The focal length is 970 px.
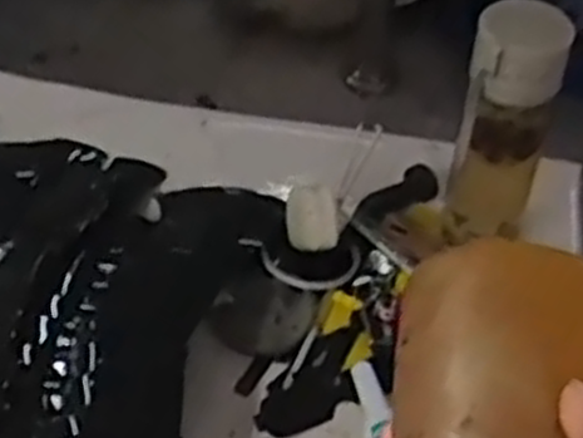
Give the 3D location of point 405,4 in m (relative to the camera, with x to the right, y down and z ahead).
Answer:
(0.217, -0.405, 1.879)

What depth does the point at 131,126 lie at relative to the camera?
91.1 cm

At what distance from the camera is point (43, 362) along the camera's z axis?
0.673 metres

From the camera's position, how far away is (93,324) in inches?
27.65

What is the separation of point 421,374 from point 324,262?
1.867 feet

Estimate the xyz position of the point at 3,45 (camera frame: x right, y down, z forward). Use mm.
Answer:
(-616, -368, 2127)

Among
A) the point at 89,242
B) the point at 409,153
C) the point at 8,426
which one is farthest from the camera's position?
the point at 409,153

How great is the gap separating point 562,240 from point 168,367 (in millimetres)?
375

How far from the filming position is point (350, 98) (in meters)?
1.991

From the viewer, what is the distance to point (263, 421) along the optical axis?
691 mm

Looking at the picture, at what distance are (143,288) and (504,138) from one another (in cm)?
30.2

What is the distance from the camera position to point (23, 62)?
6.995 feet

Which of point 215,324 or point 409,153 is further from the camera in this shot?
point 409,153

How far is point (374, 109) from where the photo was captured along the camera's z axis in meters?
1.995

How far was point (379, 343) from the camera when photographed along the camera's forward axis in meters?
0.739

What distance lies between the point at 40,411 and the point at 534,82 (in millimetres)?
402

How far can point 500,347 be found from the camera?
25.4 centimetres

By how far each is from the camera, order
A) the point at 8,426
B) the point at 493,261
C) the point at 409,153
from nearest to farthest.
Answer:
1. the point at 493,261
2. the point at 8,426
3. the point at 409,153

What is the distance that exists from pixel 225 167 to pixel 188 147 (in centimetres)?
3.8

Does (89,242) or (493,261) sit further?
(89,242)

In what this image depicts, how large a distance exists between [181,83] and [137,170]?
1219 mm

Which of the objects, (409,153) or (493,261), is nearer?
(493,261)

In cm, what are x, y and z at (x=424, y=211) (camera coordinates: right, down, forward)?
(11.5, -0.6, 84.0)
